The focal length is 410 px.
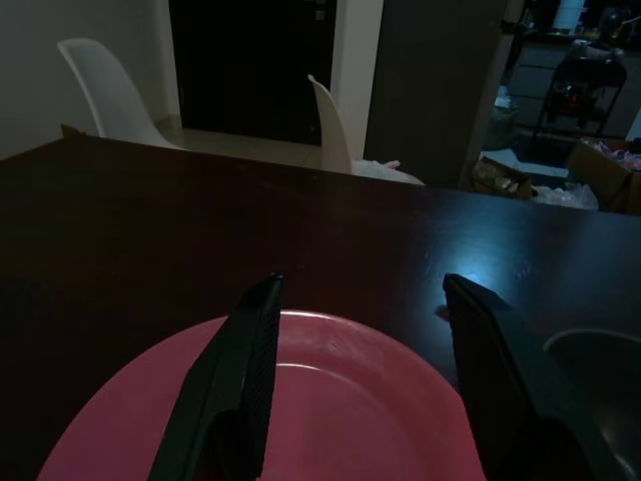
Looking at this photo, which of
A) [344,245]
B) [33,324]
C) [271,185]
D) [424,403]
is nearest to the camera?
[424,403]

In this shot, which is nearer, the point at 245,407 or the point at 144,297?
the point at 245,407

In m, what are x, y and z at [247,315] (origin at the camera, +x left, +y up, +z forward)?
(0.014, -0.016, 0.082)

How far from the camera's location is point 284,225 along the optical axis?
16.04 inches

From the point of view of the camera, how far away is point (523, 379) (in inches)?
2.68

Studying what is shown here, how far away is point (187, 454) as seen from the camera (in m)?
0.061

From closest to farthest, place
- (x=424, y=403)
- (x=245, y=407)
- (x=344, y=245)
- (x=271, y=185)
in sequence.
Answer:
(x=245, y=407)
(x=424, y=403)
(x=344, y=245)
(x=271, y=185)

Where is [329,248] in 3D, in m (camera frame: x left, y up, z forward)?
(-0.009, -0.011, 0.377)

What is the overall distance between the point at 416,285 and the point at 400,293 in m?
0.021

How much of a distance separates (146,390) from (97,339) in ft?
0.236

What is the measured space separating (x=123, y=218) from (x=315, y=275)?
0.673ft

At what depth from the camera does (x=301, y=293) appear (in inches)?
12.14

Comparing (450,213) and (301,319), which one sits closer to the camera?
(301,319)

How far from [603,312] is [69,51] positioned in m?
1.127

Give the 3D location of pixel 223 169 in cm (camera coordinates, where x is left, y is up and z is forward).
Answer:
(12.3, 8.5, 52.5)

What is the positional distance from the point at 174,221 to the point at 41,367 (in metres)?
0.188

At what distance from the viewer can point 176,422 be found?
0.067 m

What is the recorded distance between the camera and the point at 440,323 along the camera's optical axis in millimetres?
280

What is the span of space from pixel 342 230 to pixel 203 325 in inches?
7.57

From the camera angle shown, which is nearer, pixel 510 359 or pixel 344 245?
pixel 510 359

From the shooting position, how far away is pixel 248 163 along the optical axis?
54.9 cm

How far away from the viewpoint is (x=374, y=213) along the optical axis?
17.39 inches

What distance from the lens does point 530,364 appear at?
7.1 centimetres
